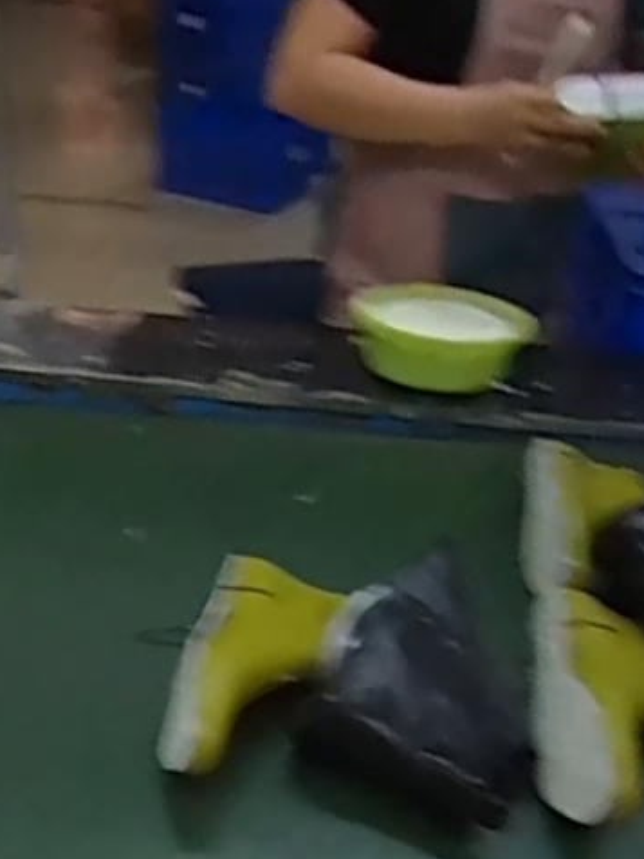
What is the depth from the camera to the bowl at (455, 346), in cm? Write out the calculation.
Edge pixels: (347, 305), (536, 340)
Real size across the line of sight: about 21.9 cm
Apparent size = sqrt((536 - 347)^2 + (340 - 305)^2) = 192 px
Focal length: about 1030 px
Distance = focal length * real size / apparent size = 1030 * 21.9 / 192 = 117.5 cm
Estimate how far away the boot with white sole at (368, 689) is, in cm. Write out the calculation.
Edge pixels: (157, 738), (529, 738)
Real size across the line of sight: about 27.0 cm
Apparent size = 529 - 157 = 372 px
Distance = focal length * real size / apparent size = 1030 * 27.0 / 372 = 74.8 cm
